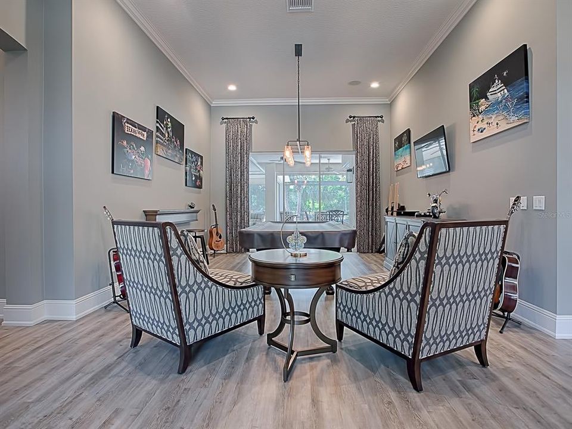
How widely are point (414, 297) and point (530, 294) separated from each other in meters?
1.74

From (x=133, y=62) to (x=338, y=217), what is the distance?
544cm

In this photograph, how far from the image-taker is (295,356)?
218 cm

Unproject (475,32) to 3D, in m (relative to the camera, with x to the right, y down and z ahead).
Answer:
(2.06, -1.98, 3.64)

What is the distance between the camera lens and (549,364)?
2158 mm

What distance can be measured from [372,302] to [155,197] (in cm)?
356

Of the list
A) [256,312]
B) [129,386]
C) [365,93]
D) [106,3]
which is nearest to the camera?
[129,386]

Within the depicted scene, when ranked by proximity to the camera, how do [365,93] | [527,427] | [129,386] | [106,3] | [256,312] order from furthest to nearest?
[365,93]
[106,3]
[256,312]
[129,386]
[527,427]

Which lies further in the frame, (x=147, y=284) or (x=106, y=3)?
(x=106, y=3)

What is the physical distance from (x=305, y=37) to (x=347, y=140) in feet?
10.3

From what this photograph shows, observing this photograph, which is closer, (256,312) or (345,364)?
(345,364)

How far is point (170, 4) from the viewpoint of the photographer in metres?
3.79

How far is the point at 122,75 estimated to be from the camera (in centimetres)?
380

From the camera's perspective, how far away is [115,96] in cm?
367

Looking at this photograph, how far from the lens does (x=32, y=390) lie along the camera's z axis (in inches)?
73.5

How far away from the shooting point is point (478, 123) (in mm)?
3518

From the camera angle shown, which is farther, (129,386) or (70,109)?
(70,109)

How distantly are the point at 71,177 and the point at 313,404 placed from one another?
9.01 feet

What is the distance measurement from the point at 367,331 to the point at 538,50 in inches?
103

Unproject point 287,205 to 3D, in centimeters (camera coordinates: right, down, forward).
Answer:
(4, -21, 818)

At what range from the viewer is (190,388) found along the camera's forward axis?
1.90m

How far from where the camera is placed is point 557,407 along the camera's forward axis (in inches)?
66.8

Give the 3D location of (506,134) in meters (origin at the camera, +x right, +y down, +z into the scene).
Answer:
(2.04, -0.74, 3.10)
